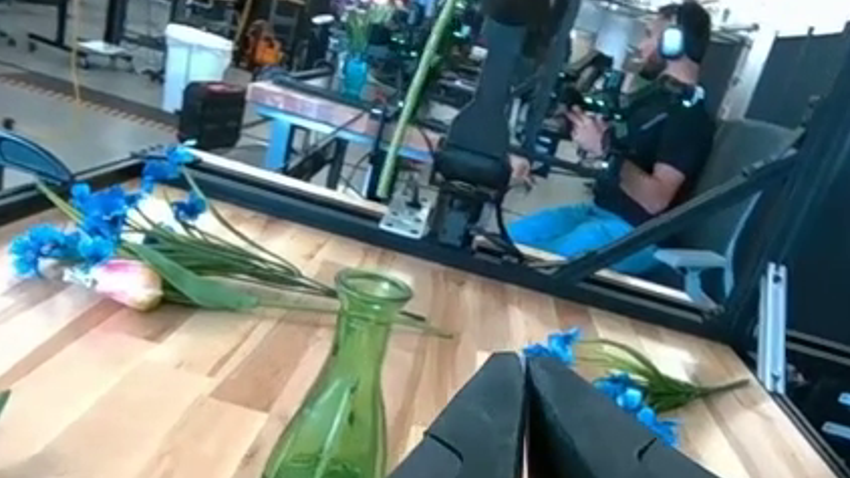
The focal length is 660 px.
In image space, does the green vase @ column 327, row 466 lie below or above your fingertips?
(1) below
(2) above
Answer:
(1) below
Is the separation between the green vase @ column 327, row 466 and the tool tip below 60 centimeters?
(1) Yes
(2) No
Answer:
(1) Yes
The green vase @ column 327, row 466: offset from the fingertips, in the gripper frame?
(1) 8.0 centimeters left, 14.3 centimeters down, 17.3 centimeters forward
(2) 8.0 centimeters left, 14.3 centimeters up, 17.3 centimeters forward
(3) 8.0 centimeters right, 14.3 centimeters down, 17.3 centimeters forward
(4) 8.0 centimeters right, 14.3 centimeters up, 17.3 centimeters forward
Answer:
(1) 8.0 centimeters left, 14.3 centimeters down, 17.3 centimeters forward
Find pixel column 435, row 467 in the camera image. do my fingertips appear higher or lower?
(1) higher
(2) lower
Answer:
(1) higher
